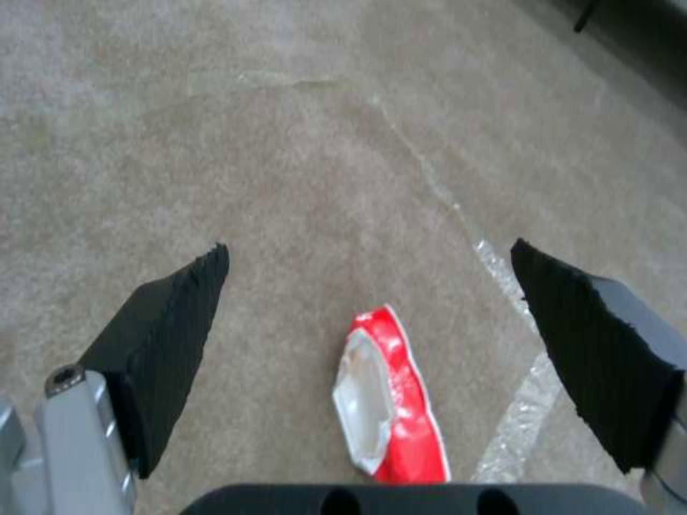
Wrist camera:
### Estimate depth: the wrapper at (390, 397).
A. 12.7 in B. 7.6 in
A.

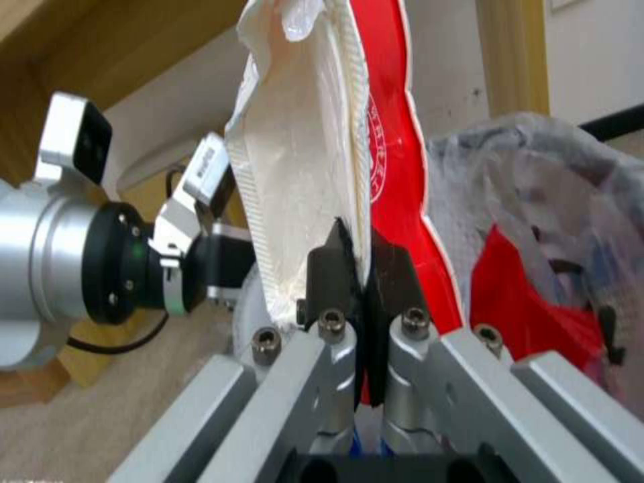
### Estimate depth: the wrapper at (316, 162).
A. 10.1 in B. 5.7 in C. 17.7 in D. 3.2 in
B.

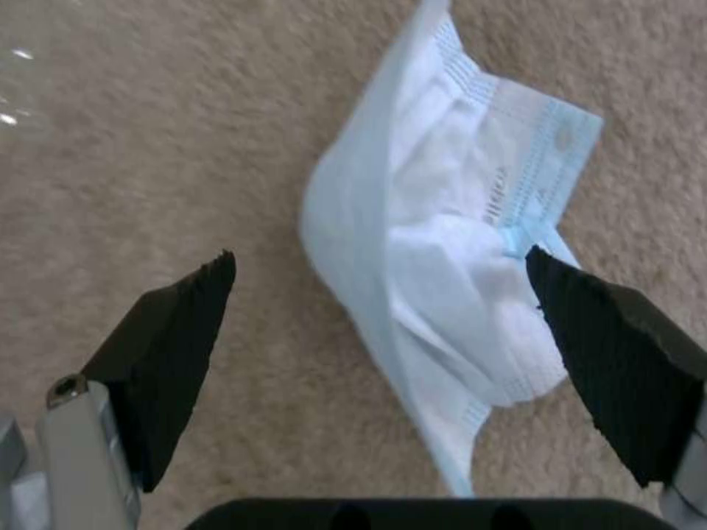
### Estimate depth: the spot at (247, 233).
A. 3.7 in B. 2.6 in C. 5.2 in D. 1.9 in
C.

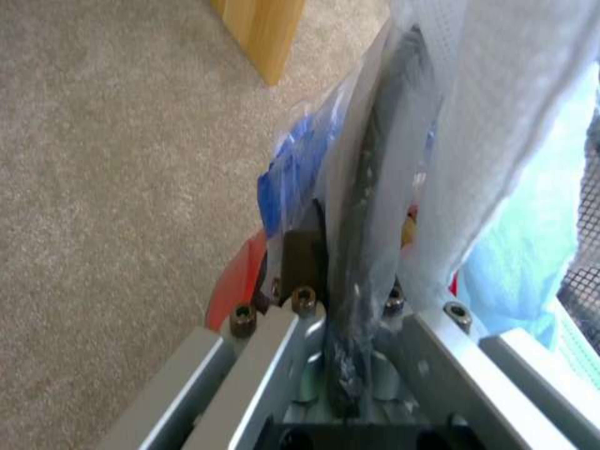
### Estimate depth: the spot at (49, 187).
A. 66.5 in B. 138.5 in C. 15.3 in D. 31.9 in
C.

